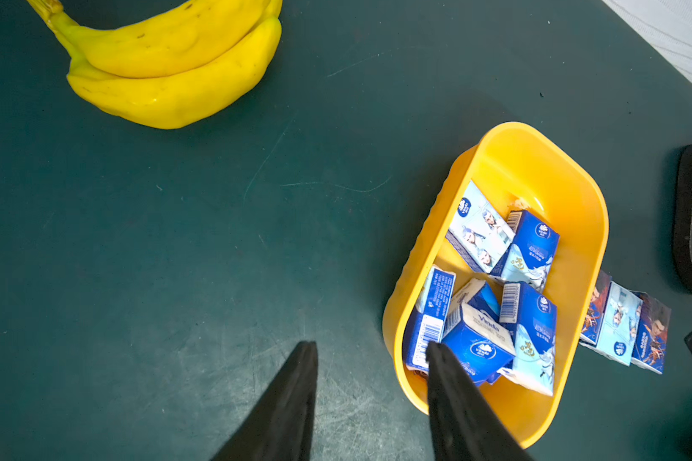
Check the distance from my fingertips to the shallow yellow-orange plastic storage box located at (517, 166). A rough figure will do.
275 millimeters
